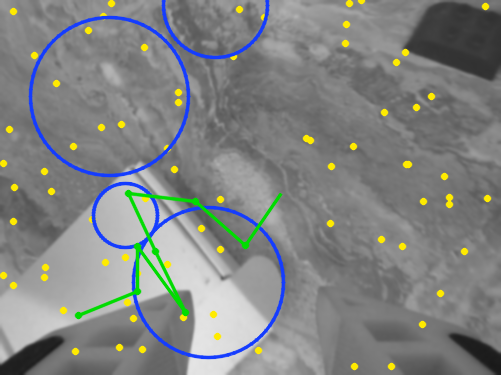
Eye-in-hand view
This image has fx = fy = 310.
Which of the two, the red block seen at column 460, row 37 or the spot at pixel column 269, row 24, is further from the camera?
spot at pixel column 269, row 24
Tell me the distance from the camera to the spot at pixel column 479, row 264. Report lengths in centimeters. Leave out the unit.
19
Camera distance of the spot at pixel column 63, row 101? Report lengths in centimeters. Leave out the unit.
29
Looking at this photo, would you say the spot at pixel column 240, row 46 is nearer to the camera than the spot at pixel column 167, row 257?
no
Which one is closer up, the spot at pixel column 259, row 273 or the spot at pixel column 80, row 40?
spot at pixel column 259, row 273
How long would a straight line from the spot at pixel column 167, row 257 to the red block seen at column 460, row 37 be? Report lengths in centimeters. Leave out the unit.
24
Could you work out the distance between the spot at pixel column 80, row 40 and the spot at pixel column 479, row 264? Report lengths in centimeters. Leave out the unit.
38
